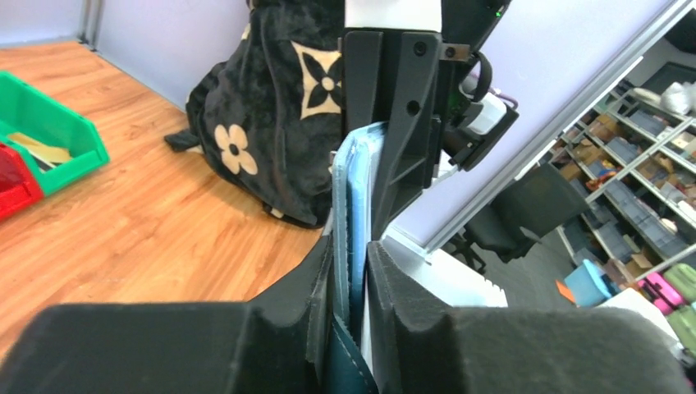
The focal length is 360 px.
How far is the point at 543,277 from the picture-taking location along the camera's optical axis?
142.89 inches

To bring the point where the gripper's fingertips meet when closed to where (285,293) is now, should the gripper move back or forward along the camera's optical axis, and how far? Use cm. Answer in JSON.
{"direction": "back", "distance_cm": 6.3}

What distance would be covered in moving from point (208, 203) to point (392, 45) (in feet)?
1.847

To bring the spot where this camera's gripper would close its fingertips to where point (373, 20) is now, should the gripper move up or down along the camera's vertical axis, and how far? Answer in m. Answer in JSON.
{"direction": "up", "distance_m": 0.123}

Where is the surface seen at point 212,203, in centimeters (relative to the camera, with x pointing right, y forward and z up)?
(-27.2, 67.6, -0.6)

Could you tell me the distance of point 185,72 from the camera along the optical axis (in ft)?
2.796

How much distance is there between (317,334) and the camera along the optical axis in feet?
0.231

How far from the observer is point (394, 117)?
19.7 cm

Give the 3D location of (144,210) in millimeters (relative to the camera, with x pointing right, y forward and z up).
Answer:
(-349, 583, -16)

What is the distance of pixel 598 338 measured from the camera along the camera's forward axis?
1.26 inches

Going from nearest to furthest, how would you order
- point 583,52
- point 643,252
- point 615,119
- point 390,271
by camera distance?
point 390,271 → point 583,52 → point 643,252 → point 615,119

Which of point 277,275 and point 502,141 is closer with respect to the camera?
point 277,275

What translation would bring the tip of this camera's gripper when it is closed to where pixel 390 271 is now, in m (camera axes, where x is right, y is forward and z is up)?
(0.011, -0.046, -0.002)

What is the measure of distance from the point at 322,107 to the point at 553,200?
223.1 cm

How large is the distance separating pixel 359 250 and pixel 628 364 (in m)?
0.086

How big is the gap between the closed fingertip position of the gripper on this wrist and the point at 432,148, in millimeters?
110

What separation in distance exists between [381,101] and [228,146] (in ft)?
1.798

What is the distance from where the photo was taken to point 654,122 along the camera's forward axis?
4.604m

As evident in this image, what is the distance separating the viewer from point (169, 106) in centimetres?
81.6

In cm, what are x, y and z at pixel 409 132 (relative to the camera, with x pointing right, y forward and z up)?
(3.1, 19.7, 3.8)

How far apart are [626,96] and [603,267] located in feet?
9.538

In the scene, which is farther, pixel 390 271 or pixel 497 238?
pixel 497 238

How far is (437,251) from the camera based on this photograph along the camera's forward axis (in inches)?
40.46

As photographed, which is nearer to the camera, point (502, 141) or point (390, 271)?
point (390, 271)

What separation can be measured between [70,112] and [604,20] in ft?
3.106

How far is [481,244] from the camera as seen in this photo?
2245mm

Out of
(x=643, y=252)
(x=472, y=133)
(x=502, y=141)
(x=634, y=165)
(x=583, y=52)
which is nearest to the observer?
(x=472, y=133)
